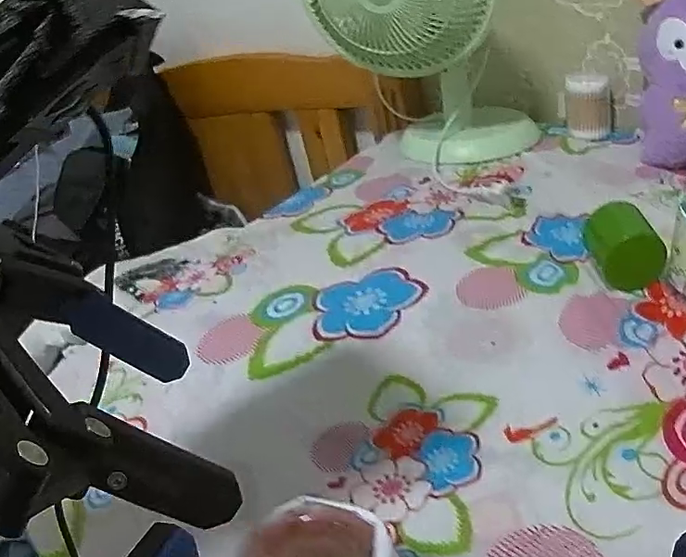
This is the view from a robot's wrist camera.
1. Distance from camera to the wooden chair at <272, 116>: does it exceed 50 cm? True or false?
true
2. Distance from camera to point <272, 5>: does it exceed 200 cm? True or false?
false
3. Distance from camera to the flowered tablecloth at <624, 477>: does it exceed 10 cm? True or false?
true
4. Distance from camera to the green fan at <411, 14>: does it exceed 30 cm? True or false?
true
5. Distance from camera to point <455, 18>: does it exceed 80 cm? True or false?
false
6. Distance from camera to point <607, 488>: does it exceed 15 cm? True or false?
true
